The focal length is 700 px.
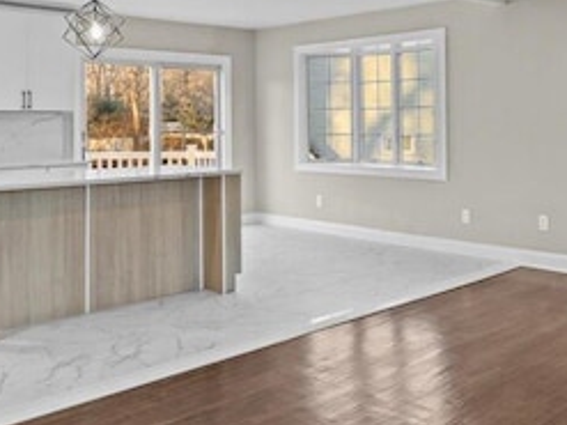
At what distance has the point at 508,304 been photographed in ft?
15.9

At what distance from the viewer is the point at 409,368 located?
147 inches

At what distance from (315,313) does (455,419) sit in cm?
184

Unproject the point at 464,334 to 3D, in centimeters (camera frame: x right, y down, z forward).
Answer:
(110, 72, 423)

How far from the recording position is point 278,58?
27.7 feet

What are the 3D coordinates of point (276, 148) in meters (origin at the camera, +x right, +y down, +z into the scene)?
(-0.06, -0.81, 8.63)

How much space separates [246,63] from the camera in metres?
8.73

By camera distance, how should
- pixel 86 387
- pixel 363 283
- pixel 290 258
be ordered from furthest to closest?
pixel 290 258 → pixel 363 283 → pixel 86 387

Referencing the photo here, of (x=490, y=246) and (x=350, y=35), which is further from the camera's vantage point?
(x=350, y=35)

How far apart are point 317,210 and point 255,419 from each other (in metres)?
5.02

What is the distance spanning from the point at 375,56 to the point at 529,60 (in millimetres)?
1987

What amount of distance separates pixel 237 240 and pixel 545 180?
266 centimetres

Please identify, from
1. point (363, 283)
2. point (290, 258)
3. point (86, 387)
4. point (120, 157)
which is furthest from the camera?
point (120, 157)

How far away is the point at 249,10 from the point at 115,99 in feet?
5.85

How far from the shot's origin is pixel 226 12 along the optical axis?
24.4ft

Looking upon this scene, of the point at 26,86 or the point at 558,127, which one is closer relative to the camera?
the point at 558,127

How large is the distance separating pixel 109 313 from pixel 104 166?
309 centimetres

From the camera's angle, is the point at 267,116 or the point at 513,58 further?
the point at 267,116

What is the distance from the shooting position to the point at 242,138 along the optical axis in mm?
8751

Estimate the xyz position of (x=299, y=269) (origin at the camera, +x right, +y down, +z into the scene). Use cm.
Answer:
(17, 47, 619)

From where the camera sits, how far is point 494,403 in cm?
324

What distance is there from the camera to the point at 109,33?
6253 millimetres

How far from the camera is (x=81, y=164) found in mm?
7398
